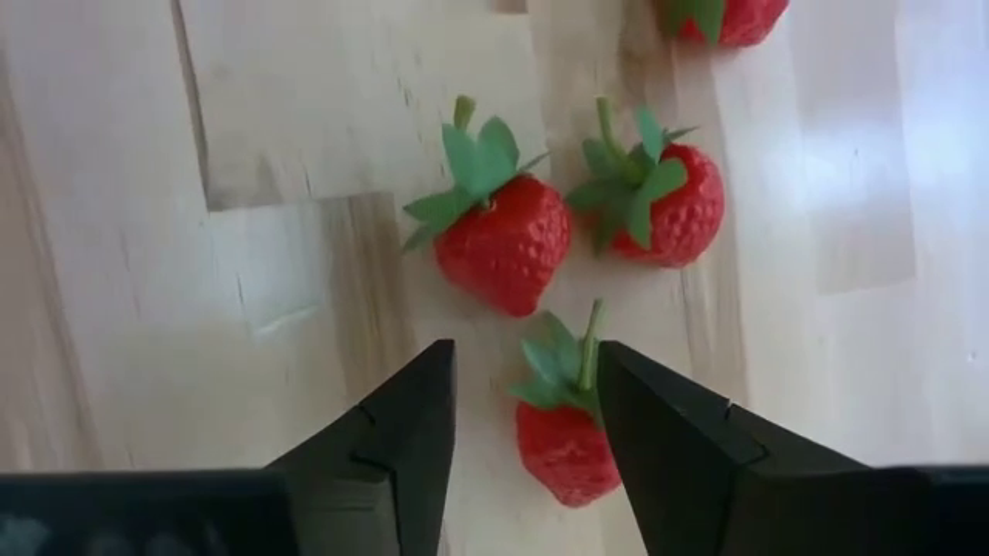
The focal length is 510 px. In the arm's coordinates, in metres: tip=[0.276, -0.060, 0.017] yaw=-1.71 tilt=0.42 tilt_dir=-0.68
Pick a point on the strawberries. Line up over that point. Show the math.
Strawberries: pixel (502, 240)
Where the gripper would land: (507, 344)
Error right in the image ≈ -0.009 m
Error up in the image ≈ 0.026 m
Image right, in the arm's axes = (cos(yaw), sin(yaw)) = (cos(-1.71), sin(-1.71)) = (-0.139, -0.990)
Image up, in the arm's axes = (-sin(yaw), cos(yaw)) = (0.990, -0.139)
Move = error right · image right + error up · image up = -0.009 · (-0.139, -0.990) + 0.026 · (0.990, -0.139) = (0.027, 0.005) m
Goal = tip + move = (0.276, -0.060) + (0.027, 0.005) = (0.303, -0.055) m
Length of the move = √(0.027² + 0.005²) = 0.027 m
Already lined up (within 0.02 m)? 0.027 ≥ 0.02, so no
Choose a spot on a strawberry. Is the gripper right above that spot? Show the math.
Strawberry: pixel (564, 440)
Where the gripper would land: (507, 344)
Error right in the image ≈ 0.009 m
Error up in the image ≈ -0.021 m
Image right, in the arm's axes = (cos(yaw), sin(yaw)) = (cos(-1.71), sin(-1.71)) = (-0.139, -0.990)
Image up, in the arm's axes = (-sin(yaw), cos(yaw)) = (0.990, -0.139)
Move = error right · image right + error up · image up = 0.009 · (-0.139, -0.990) + (-0.021) · (0.990, -0.139) = (-0.022, -0.006) m
Goal = tip + move = (0.276, -0.060) + (-0.022, -0.006) = (0.254, -0.066) m
Length of the move = √((-0.022)² + (-0.006)²) = 0.023 m
Lined up (within 0.02 m)? 0.023 ≥ 0.02, so no
